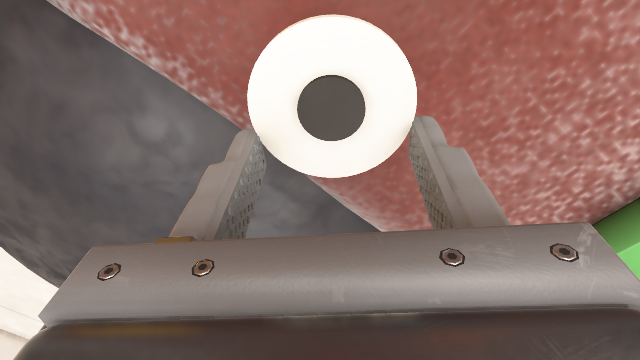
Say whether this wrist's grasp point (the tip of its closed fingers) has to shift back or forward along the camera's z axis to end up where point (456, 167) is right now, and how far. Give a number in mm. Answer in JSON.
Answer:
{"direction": "back", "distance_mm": 46}

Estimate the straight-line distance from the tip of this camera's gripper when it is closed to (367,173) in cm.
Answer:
10.2

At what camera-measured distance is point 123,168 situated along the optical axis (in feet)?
0.877

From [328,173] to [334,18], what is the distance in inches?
2.65

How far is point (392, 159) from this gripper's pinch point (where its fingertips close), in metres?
0.100

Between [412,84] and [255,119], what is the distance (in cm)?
6.6

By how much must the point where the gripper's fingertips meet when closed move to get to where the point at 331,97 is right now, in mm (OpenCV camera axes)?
(-2, -16, -20)

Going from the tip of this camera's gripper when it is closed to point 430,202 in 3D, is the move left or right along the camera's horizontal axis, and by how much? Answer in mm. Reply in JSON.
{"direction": "right", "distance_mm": 32}

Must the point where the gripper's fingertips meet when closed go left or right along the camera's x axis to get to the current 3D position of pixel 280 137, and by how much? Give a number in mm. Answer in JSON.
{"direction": "left", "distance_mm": 24}

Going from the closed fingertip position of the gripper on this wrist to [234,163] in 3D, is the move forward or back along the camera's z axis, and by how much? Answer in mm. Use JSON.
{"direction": "back", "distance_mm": 28}

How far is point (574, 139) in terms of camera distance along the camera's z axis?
0.781ft

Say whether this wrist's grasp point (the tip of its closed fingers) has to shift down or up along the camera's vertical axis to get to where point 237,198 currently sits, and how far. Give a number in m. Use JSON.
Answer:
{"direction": "down", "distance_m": 0.024}

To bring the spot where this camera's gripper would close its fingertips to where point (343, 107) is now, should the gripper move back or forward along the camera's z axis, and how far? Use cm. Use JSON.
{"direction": "back", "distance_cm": 1.8}

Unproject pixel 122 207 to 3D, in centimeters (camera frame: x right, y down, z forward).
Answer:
(-16.0, 2.2, 28.9)

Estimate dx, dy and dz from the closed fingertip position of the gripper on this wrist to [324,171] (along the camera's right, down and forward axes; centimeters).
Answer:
(-0.5, 1.3, 0.4)

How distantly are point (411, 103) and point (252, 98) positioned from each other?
0.215ft

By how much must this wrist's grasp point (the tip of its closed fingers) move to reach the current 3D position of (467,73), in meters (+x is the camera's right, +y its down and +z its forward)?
(0.083, -0.048, 0.054)

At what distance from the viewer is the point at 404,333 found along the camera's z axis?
0.057 meters

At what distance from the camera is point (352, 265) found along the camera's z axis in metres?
0.070

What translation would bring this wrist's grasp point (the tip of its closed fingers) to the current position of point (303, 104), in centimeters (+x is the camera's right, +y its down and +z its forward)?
(-1.4, -1.4, -1.8)
